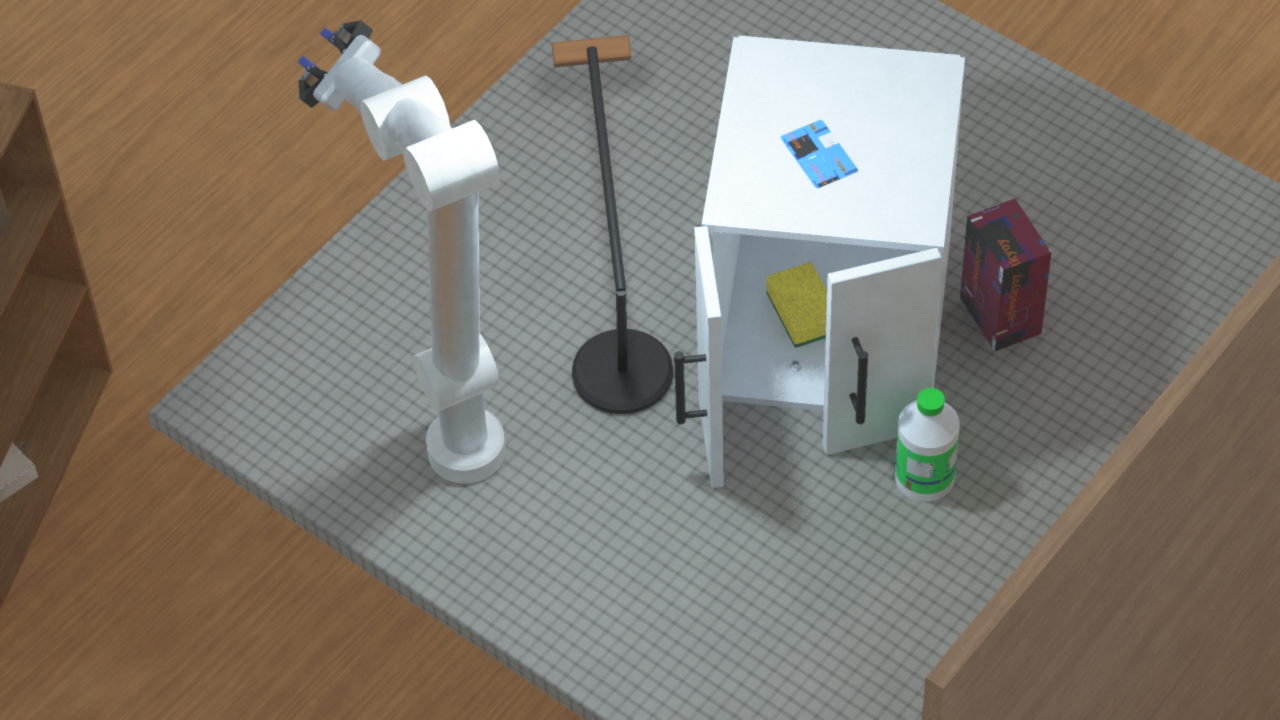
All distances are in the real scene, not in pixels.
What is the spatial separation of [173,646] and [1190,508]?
5.735 feet

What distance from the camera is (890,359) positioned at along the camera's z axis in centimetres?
352.8

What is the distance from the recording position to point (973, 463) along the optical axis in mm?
3637

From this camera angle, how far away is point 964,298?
3.764 m

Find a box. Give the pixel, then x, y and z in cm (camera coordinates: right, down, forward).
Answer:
[1005,274], at (42.0, -9.8, 361.1)

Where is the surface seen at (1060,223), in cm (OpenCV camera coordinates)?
(51.4, -16.7, 384.2)

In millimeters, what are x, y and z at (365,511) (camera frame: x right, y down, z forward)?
(-316, 175, 3622)

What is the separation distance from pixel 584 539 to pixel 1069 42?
1.859 metres

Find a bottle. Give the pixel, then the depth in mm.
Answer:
(927, 447), 3521 mm

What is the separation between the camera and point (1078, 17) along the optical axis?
515.6 centimetres

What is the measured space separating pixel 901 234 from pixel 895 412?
278 mm

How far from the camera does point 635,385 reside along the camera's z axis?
3695 millimetres

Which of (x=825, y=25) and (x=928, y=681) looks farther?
(x=825, y=25)

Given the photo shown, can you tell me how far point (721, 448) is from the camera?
3.562 m

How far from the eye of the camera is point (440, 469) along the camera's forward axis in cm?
363.1

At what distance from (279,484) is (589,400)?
0.374 meters

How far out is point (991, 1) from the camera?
5183mm

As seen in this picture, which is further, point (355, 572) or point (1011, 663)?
point (355, 572)

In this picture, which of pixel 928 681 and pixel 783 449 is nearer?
pixel 928 681
